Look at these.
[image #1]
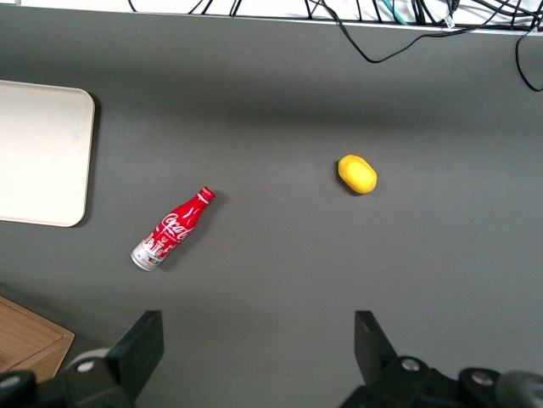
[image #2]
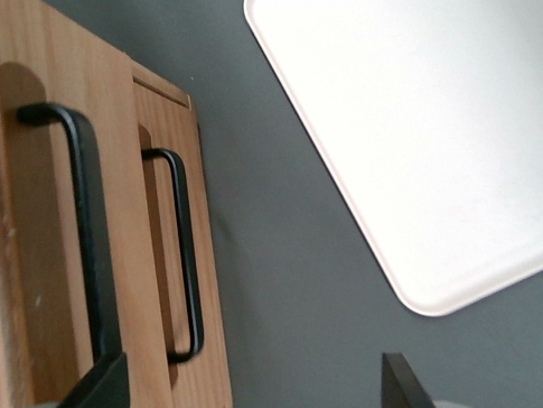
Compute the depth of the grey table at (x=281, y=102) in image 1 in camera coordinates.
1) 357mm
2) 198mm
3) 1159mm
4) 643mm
4) 643mm
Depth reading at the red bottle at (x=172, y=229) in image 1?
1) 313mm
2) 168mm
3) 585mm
3) 585mm
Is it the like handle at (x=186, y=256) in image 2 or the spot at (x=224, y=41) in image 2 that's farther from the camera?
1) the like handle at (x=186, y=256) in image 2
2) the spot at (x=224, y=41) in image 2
2) the spot at (x=224, y=41) in image 2
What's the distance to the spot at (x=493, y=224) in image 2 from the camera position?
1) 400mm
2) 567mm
1) 400mm
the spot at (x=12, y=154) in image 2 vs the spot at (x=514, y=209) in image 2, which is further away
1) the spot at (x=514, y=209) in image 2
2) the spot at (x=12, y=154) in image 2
1) the spot at (x=514, y=209) in image 2
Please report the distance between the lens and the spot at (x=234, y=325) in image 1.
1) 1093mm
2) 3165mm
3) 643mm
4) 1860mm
3) 643mm
